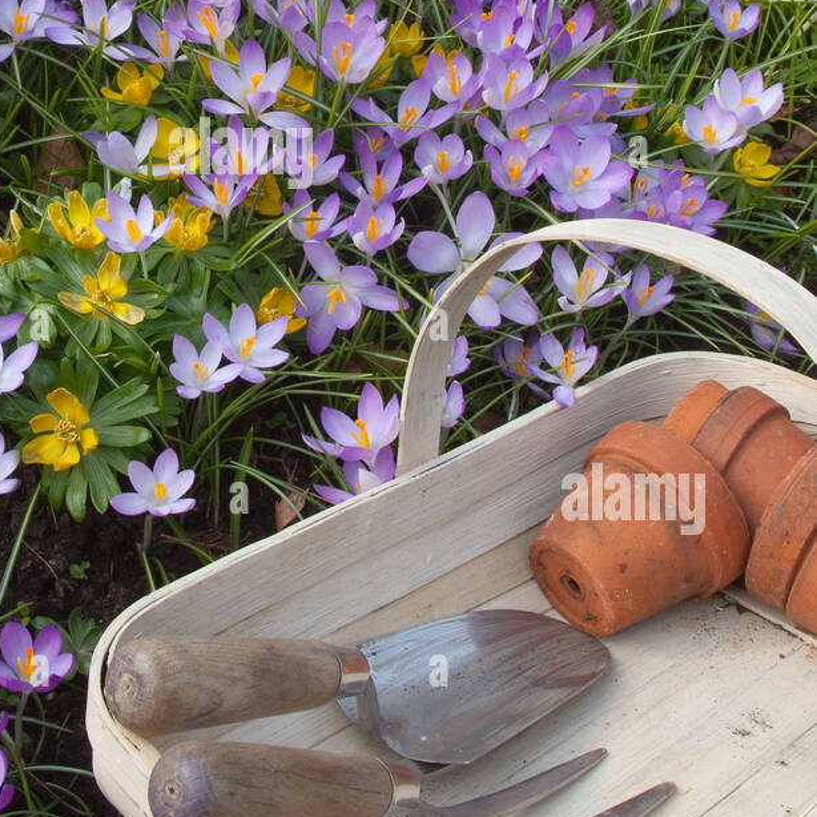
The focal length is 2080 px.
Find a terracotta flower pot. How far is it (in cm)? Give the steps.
Location: (638, 532)
Edges: (551, 603), (716, 470)
Apparent size = sqrt((716 - 551)^2 + (603 - 470)^2) = 212 px
Physical size: about 11.3 cm
Distance from the camera = focal length * physical size / apparent size = 2080 * 11.3 / 212 = 110.9 cm
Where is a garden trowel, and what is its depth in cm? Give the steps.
Location: (367, 681)
Edges: (105, 689), (602, 675)
Apparent size = sqrt((602 - 105)^2 + (689 - 675)^2) = 497 px
Physical size: about 24.5 cm
Distance from the camera = focal length * physical size / apparent size = 2080 * 24.5 / 497 = 102.5 cm
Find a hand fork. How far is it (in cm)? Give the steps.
Location: (361, 800)
Edges: (149, 785), (668, 797)
Apparent size = sqrt((668 - 149)^2 + (797 - 785)^2) = 519 px
Physical size: about 21.3 cm
Distance from the camera = focal length * physical size / apparent size = 2080 * 21.3 / 519 = 85.4 cm
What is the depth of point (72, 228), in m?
1.097
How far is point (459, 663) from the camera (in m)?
1.043
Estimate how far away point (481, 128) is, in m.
1.171
